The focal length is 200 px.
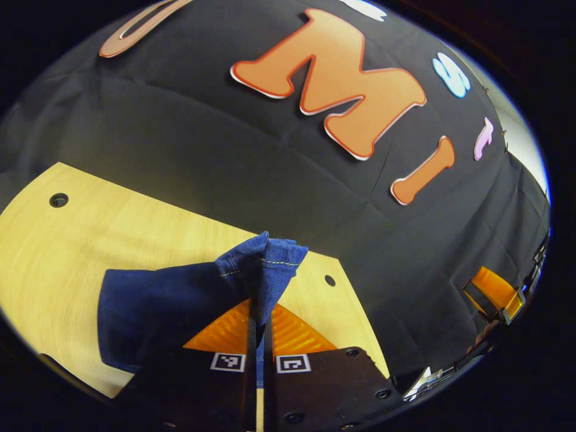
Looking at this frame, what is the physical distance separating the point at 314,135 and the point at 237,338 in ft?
1.366

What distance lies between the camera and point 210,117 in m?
0.317

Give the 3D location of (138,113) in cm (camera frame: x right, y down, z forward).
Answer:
(-29.7, -24.9, 25.1)

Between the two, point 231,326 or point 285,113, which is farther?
point 285,113

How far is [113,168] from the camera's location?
0.325 meters

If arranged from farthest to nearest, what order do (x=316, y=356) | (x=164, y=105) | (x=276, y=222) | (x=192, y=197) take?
(x=276, y=222)
(x=192, y=197)
(x=164, y=105)
(x=316, y=356)

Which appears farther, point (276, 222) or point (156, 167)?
point (276, 222)

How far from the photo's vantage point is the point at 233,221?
589 millimetres

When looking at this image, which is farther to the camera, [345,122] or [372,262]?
[372,262]

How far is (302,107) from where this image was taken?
325mm

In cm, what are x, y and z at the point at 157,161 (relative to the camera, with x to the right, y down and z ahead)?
(-30.3, -15.1, 36.1)

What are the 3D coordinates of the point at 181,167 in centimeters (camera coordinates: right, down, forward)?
(-25.1, -13.7, 39.5)

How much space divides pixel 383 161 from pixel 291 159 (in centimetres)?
23.2

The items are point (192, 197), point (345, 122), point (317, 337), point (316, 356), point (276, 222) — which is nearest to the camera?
point (316, 356)

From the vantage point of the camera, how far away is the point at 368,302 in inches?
34.51

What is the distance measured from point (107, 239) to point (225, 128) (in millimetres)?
399

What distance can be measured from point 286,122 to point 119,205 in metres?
0.495

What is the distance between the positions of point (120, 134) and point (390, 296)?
1.246 meters

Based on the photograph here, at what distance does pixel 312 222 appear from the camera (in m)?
0.608

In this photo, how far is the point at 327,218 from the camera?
23.00 inches

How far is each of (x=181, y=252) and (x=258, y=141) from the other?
0.368 m

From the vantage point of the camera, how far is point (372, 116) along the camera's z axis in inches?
13.43

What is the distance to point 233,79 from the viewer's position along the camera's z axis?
0.847 feet
